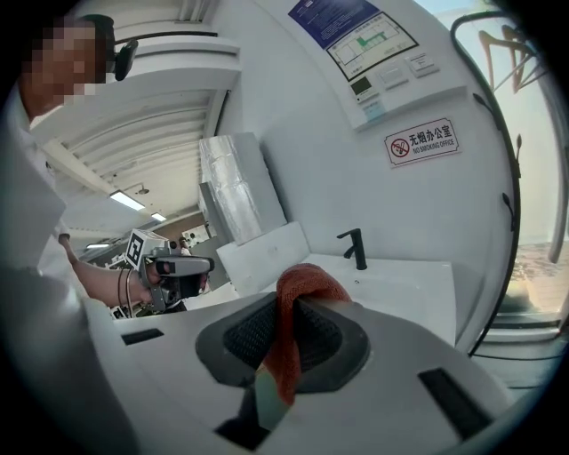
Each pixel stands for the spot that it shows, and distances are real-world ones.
Between point (183, 126) and point (374, 168), the distance is 224.0 cm.
Out of point (374, 168) and point (183, 126), closest to the camera is point (374, 168).
The camera is separated from point (169, 211) by 363.0 cm.
Point (340, 128) sits 47.0 cm from the camera.
Of point (372, 206) and point (332, 203), the shallower in depth is point (372, 206).
Measured from the camera, point (357, 166) is 48.8 cm away.
